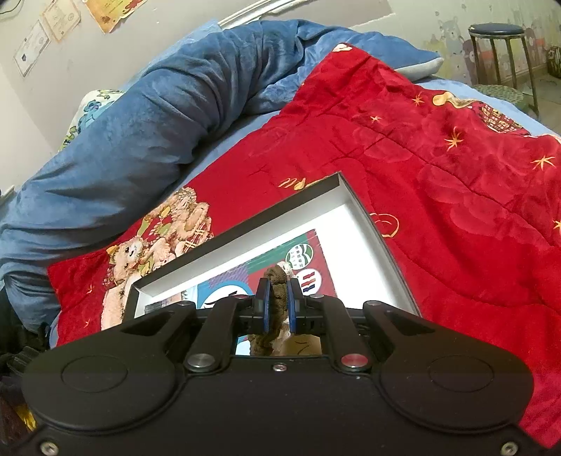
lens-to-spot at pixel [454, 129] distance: 24.7 centimeters.
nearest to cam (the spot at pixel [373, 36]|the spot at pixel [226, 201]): The spot at pixel [226, 201].
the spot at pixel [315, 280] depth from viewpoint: 22.7 centimeters.
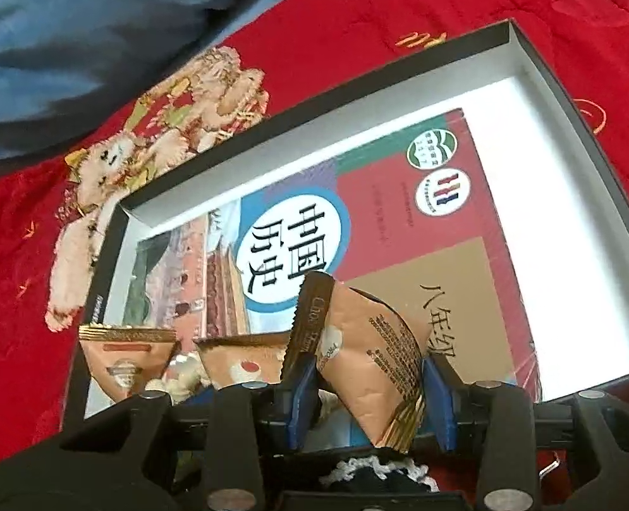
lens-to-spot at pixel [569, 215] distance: 19.4 centimeters.
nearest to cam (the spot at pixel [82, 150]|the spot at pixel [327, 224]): The spot at pixel [327, 224].
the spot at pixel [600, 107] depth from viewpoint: 22.0 centimeters.
